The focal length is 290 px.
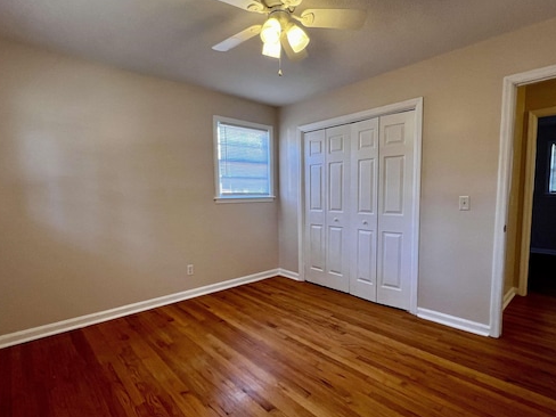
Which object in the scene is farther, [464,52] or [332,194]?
[332,194]

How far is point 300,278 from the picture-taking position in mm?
3971

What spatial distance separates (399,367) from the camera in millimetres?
1908

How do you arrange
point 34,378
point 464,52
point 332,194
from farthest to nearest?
point 332,194 → point 464,52 → point 34,378

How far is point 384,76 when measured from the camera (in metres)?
2.93

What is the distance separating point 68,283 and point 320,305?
241cm

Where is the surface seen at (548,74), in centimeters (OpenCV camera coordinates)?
(194, -95, 199)

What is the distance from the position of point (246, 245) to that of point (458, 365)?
8.83 ft

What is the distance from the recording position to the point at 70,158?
2.67 metres

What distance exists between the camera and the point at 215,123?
356cm

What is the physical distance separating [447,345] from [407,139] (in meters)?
1.89

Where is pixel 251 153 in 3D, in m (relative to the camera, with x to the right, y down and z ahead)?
(-0.34, -0.73, 3.96)

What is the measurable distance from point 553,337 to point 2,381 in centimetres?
408

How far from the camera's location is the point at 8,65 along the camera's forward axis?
2434 millimetres

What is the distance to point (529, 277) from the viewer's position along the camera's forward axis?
3849 millimetres

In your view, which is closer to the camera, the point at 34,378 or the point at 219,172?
the point at 34,378

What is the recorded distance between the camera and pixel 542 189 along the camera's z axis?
5260 millimetres

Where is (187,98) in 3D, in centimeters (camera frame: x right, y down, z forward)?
(-99, -121, 334)

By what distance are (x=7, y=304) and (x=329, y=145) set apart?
3404 millimetres

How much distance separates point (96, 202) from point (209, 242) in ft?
4.04

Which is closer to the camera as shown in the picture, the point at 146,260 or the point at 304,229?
the point at 146,260

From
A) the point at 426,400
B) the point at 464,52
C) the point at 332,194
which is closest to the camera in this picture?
the point at 426,400

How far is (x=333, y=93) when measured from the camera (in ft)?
11.2
